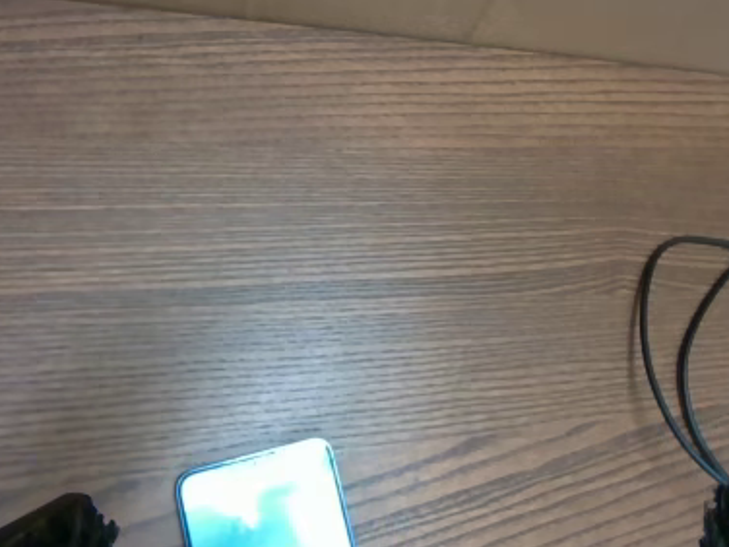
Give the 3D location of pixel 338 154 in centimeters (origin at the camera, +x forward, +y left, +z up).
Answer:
(37.7, 1.4, 7.0)

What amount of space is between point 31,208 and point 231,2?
0.161 metres

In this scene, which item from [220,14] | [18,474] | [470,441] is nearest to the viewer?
[18,474]

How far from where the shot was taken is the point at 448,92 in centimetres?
41.1

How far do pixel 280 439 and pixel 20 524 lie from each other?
0.808 feet

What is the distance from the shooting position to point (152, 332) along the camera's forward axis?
0.321 metres

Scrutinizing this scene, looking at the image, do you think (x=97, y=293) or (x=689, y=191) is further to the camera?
(x=689, y=191)

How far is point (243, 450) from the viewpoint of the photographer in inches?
12.39

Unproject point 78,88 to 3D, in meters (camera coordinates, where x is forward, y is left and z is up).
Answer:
(0.348, 0.150, 0.097)

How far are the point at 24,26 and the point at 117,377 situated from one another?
7.65 inches

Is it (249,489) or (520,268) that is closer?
(249,489)

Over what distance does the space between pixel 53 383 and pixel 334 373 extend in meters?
0.134

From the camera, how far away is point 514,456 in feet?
1.148

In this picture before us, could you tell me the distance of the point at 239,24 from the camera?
1.264 ft

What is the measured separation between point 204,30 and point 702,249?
0.359 metres

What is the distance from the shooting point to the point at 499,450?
34.9 centimetres

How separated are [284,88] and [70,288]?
163 mm

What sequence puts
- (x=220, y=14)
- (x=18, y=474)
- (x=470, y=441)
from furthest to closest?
(x=220, y=14), (x=470, y=441), (x=18, y=474)

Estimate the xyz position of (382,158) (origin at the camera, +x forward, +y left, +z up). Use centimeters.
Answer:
(38.4, -1.2, 6.9)

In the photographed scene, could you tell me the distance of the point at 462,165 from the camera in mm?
398

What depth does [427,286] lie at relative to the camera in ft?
1.204

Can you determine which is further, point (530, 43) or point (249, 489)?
point (530, 43)

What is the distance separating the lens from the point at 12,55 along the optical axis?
0.344m
